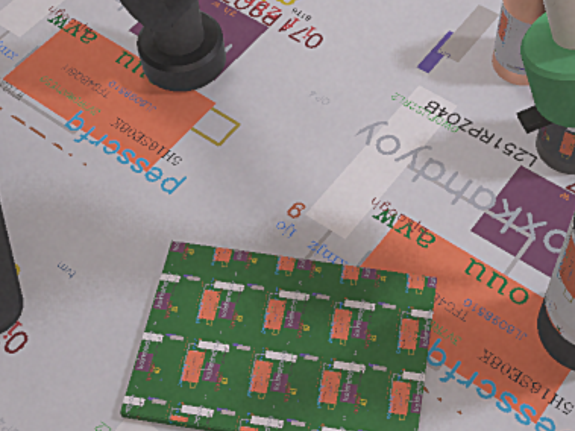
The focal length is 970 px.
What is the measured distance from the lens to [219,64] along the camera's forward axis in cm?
89.8

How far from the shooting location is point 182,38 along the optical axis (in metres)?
0.86

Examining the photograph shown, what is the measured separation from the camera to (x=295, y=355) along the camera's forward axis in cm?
74.4

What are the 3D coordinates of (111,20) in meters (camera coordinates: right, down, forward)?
(-0.172, -0.191, 0.957)

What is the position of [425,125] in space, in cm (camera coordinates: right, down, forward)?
(12.4, -8.1, 86.7)

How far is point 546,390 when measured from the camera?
0.73m

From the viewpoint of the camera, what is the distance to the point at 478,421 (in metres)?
0.72

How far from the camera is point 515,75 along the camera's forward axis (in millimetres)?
876

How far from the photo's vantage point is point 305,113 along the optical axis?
2.895 ft

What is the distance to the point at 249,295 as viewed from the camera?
775 mm

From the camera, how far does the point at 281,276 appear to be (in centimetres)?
78.2

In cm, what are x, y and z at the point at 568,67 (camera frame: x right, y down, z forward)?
(17.0, -9.0, 57.9)
